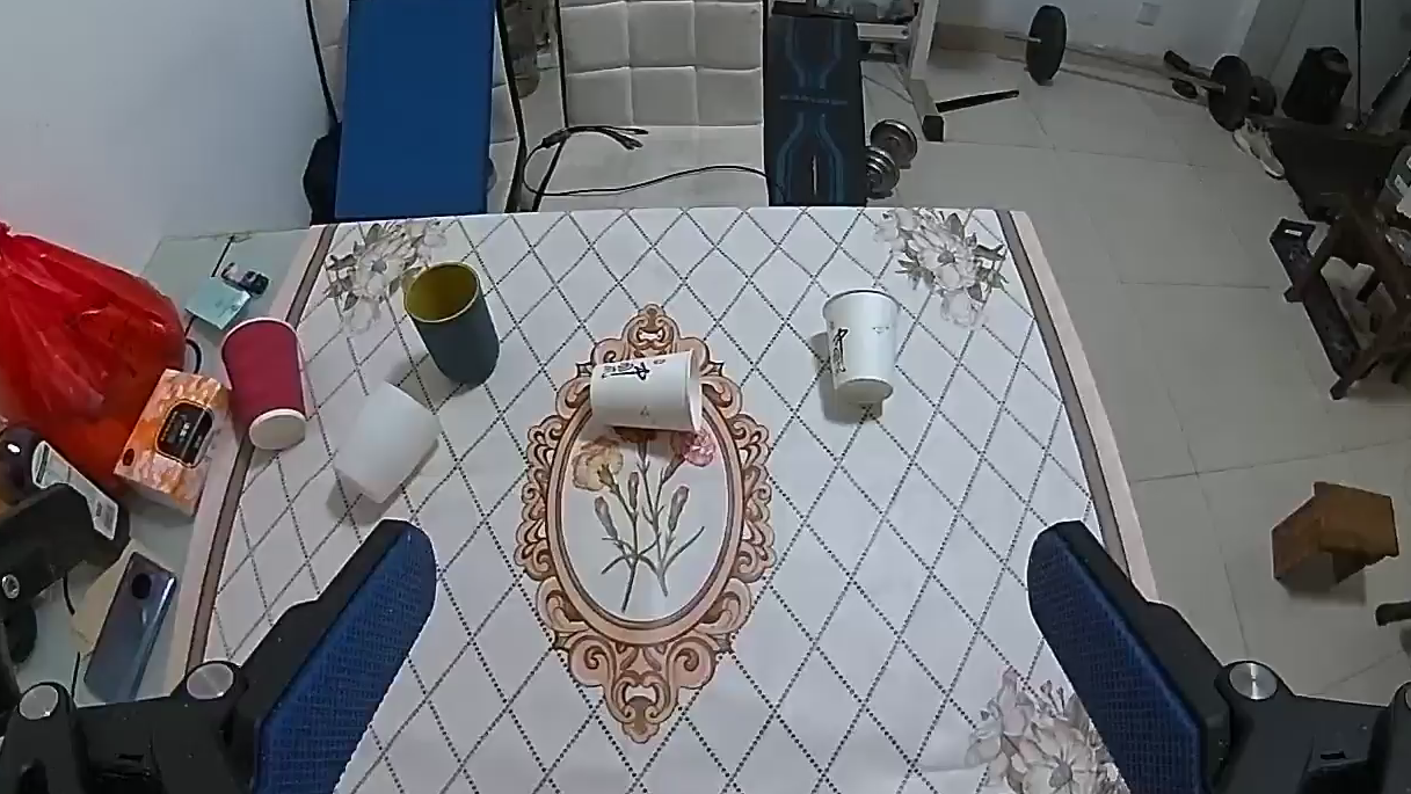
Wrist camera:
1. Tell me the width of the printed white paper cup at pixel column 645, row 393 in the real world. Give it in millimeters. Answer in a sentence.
Measured across, the printed white paper cup at pixel column 645, row 393 comes to 62 millimeters.
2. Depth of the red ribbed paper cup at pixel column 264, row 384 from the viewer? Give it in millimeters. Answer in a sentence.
The camera is separated from the red ribbed paper cup at pixel column 264, row 384 by 567 millimeters.
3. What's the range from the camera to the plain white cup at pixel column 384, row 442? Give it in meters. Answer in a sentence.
The plain white cup at pixel column 384, row 442 has a depth from the camera of 0.544 meters.
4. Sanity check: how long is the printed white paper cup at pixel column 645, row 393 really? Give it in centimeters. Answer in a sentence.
At full length, the printed white paper cup at pixel column 645, row 393 measures close to 9.6 centimeters.
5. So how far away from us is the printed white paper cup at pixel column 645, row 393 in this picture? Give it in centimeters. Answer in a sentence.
From where the picture was taken, the printed white paper cup at pixel column 645, row 393 is about 58.4 centimeters away.
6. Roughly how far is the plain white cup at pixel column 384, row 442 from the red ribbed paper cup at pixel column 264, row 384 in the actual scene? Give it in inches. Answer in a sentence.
The straight-line distance between the plain white cup at pixel column 384, row 442 and the red ribbed paper cup at pixel column 264, row 384 is 6.1 inches.
